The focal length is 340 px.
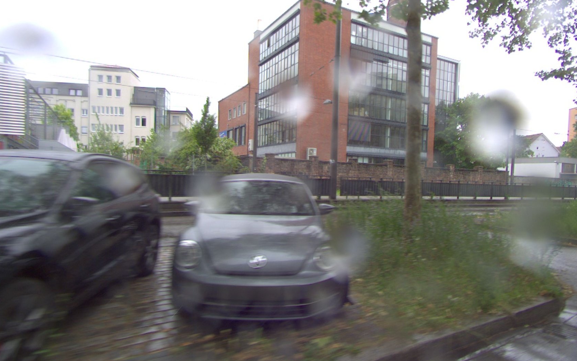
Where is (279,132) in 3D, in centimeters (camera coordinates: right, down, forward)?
(-103, -502, 3653)

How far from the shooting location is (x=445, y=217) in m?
6.33

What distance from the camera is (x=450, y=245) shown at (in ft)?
17.1

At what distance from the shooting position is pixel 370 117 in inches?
1451

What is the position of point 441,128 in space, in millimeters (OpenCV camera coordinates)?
(19713, -6483, 44323)

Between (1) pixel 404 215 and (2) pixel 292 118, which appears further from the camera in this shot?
(2) pixel 292 118

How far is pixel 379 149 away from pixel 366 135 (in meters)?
2.42

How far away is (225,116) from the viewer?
51.1m

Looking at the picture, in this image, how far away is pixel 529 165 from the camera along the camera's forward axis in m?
51.4

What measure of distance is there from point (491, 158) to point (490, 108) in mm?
5861

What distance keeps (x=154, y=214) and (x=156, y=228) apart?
21cm

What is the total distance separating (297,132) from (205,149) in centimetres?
1066

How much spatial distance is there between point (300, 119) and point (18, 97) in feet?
70.9

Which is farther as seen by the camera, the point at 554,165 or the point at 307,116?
the point at 554,165

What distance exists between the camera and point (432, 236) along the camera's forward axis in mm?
5908

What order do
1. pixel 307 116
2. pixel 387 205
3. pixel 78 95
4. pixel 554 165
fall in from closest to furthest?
pixel 387 205 → pixel 307 116 → pixel 554 165 → pixel 78 95

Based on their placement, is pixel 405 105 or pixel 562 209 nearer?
pixel 405 105

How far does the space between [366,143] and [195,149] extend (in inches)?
745

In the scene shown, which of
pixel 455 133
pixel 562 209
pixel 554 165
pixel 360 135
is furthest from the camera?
pixel 554 165

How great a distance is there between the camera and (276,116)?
1464 inches

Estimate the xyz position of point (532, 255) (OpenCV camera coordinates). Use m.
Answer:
(3.63, 1.07, 5.14)

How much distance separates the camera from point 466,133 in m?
42.0

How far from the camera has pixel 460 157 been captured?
4983cm
